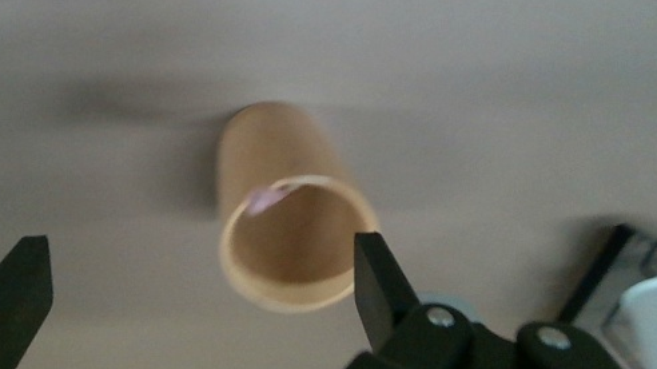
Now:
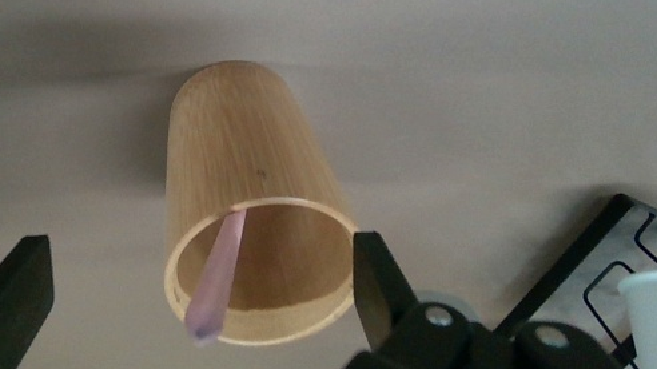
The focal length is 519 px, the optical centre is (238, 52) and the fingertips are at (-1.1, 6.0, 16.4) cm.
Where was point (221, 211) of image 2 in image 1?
[261, 190]
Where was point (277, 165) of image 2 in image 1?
[303, 162]
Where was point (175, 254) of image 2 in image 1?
[228, 227]
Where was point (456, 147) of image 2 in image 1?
[466, 178]
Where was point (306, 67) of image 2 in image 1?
[329, 106]
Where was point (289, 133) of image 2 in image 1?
[313, 145]
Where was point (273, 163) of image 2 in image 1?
[300, 162]
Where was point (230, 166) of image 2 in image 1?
[267, 164]
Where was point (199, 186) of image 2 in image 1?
[244, 180]
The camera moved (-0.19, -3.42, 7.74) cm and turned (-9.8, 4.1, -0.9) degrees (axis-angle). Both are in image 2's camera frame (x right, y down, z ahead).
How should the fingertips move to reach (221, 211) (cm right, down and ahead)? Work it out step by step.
Match in image 1: (261, 190)
Lens distortion: small
Corrected for the turn = (261, 190) rotated by (9.8, -4.1, 0.9) degrees = (222, 98)
Parallax in y = 98 - 211 = -113 px
Pixels from centre = 98 - 52 = 46 px
Depth = (focal length * move down - pixels from centre * move ahead) / parallax = (519 * (-3.42) - 46 * 7.74) / (-113) = (-1774.98 - 356.04) / (-113) = -2131.02 / (-113) = 18.9 cm
Right of the camera = (x - centre x) * depth / focal length = (221 - 238) * 18.9 / 519 = -0.6 cm
Down from the camera = (y - centre y) * depth / focal length = (211 - 52) * 18.9 / 519 = 5.8 cm
From the fingertips = (right, down, depth) - fingertips = (-0.6, 5.8, 18.9) - (-1.1, 6.0, 16.4) = (0.5, -0.2, 2.5) cm
Would closing now pinch that exact spot? no
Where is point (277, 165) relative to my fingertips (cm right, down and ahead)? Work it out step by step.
Match in image 1: (303, 162)
Lens distortion: small
Corrected for the turn = (303, 162) rotated by (9.8, -4.1, 0.9) degrees = (263, 72)
Parallax in y = 72 - 165 = -93 px
Pixels from centre = 72 - 52 = 20 px
Depth = (focal length * move down - pixels from centre * move ahead) / parallax = (519 * (-3.42) - 20 * 7.74) / (-93) = (-1774.98 - 154.8) / (-93) = -1929.78 / (-93) = 20.8 cm
Right of the camera = (x - centre x) * depth / focal length = (277 - 238) * 20.8 / 519 = 1.6 cm
Down from the camera = (y - centre y) * depth / focal length = (165 - 52) * 20.8 / 519 = 4.5 cm
From the fingertips = (right, down, depth) - fingertips = (1.6, 4.5, 20.8) - (-1.1, 6.0, 16.4) = (2.7, -1.5, 4.4) cm
Would closing now pinch that exact spot? no
